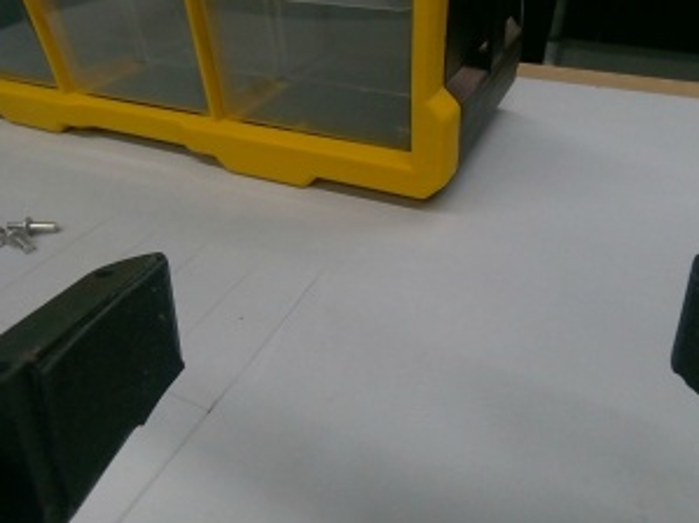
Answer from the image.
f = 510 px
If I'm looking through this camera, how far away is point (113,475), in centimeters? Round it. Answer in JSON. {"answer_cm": 15}
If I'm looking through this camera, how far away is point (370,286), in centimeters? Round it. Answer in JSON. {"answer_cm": 21}
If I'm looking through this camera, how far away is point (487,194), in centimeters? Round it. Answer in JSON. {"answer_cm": 25}
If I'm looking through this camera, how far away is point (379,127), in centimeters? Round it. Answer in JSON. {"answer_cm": 24}
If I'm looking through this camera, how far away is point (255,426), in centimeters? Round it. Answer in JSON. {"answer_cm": 16}
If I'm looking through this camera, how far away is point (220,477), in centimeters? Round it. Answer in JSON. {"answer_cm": 15}
